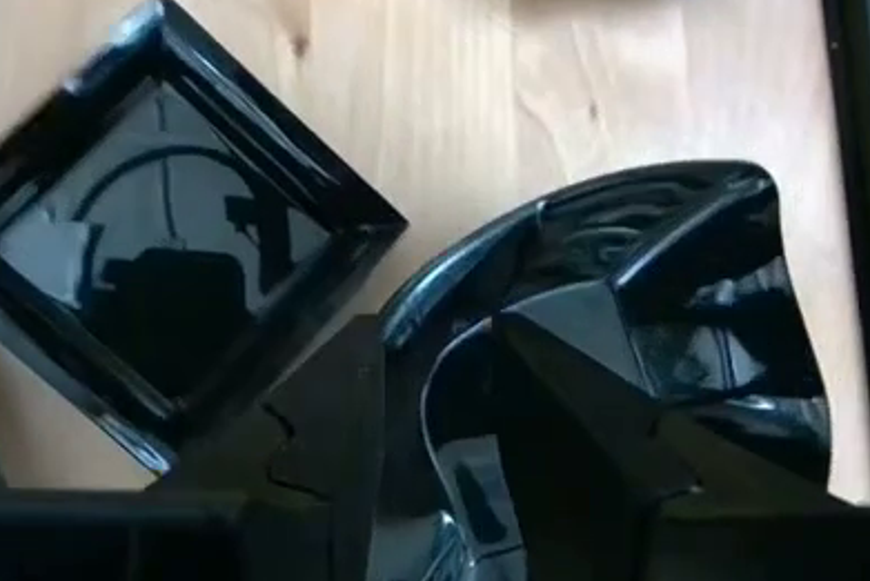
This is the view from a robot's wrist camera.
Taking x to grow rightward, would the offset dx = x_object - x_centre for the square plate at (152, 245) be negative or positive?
Negative

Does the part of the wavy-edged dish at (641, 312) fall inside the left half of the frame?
No

